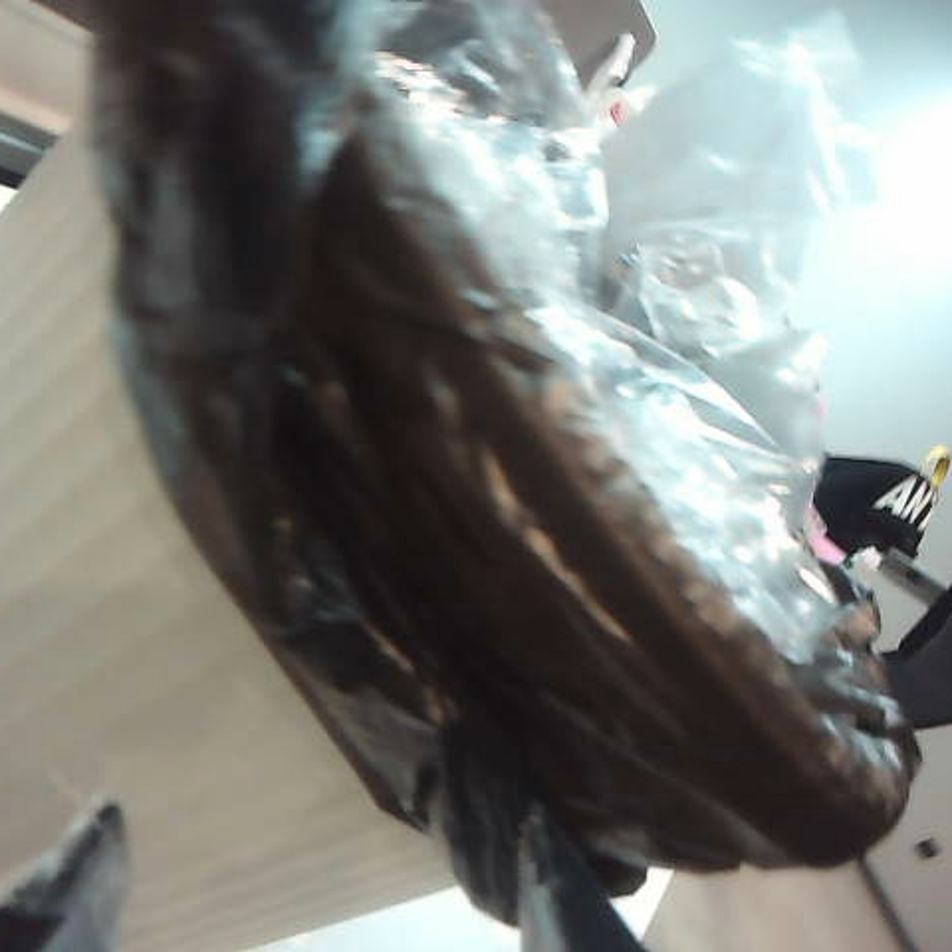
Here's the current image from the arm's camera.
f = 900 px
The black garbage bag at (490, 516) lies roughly 4 centimeters from the fingertips.
